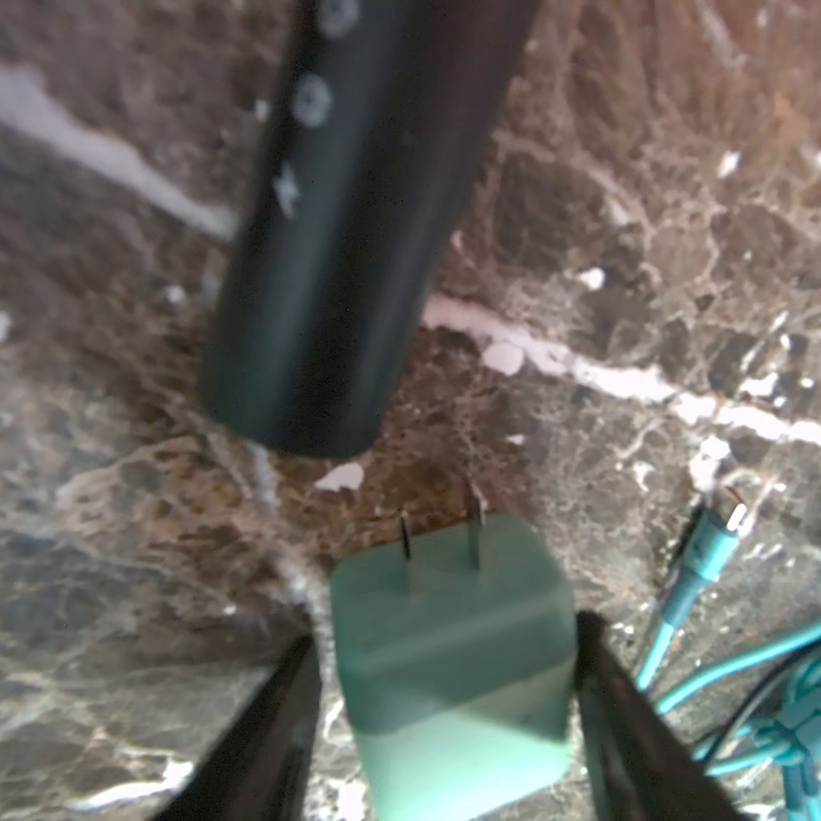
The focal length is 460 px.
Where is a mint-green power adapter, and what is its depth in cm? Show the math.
Position in the image: (485, 739)
Opposite edges: (345, 703), (576, 642)
Size in the image = √((576 - 345)² + (703 - 642)²) = 239 px
Real size ≈ 3.9 cm
Depth = focal length × real size / size in the image = 460 × 3.9 / 239 = 7.5 cm
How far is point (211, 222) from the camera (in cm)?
6.3
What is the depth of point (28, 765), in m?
0.088
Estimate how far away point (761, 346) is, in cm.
10.4
